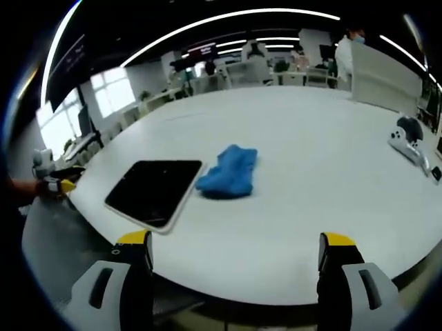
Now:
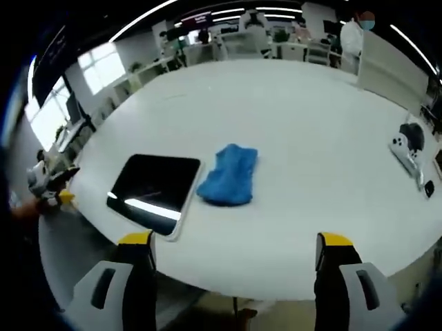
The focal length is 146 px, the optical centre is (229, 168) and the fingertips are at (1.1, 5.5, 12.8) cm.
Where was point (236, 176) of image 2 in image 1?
[236, 169]
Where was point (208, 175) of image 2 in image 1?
[209, 171]
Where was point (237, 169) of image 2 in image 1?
[236, 163]
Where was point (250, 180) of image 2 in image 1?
[250, 174]
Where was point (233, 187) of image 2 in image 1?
[232, 178]
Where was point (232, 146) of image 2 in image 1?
[233, 147]
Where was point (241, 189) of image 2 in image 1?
[241, 180]
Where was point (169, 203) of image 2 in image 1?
[167, 198]
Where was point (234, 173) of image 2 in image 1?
[234, 167]
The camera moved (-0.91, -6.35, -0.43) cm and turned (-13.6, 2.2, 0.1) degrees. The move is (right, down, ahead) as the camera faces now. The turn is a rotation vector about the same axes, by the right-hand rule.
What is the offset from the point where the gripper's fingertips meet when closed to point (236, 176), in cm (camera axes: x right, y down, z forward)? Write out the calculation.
Same point in image 1: (236, 169)
Lens distortion: small
With the camera's turn undone = (236, 169) rotated by (13.6, -2.2, -0.1) degrees = (230, 134)
Parallax in y = 134 − 176 = -42 px
Pixels from centre = 134 − 168 = -34 px
Depth = (focal length × move down − pixels from centre × move ahead) ÷ parallax = (146 × (-6.35) − (-34) × (-0.43)) ÷ (-42) = (-927.1 − 14.62) ÷ (-42) = -941.72 ÷ (-42) = 22.4 cm
Right of the camera = (x − centre x) × depth ÷ focal length = (236 − 229) × 22.4 ÷ 146 = 1.1 cm
Down from the camera = (y − centre y) × depth ÷ focal length = (176 − 168) × 22.4 ÷ 146 = 1.2 cm
Offset = (right, down, depth) − fingertips = (1.1, 1.2, 22.4) − (1.1, 5.5, 12.8) = (0.0, -4.3, 9.6) cm
Between the fingers? no
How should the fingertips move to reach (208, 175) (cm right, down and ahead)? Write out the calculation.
Same point in image 1: (209, 171)
Lens distortion: small
With the camera's turn undone = (209, 171) rotated by (13.6, -2.2, -0.1) degrees = (203, 136)
Parallax in y = 136 − 175 = -39 px
Pixels from centre = 136 − 168 = -32 px
Depth = (focal length × move down − pixels from centre × move ahead) ÷ parallax = (146 × (-6.35) − (-32) × (-0.43)) ÷ (-39) = (-927.1 − 13.76) ÷ (-39) = -940.86 ÷ (-39) = 24.1 cm
Right of the camera = (x − centre x) × depth ÷ focal length = (208 − 229) × 24.1 ÷ 146 = -3.5 cm
Down from the camera = (y − centre y) × depth ÷ focal length = (175 − 168) × 24.1 ÷ 146 = 1.2 cm
Offset = (right, down, depth) − fingertips = (-3.5, 1.2, 24.1) − (1.1, 5.5, 12.8) = (-4.6, -4.3, 11.3) cm
Between the fingers? no
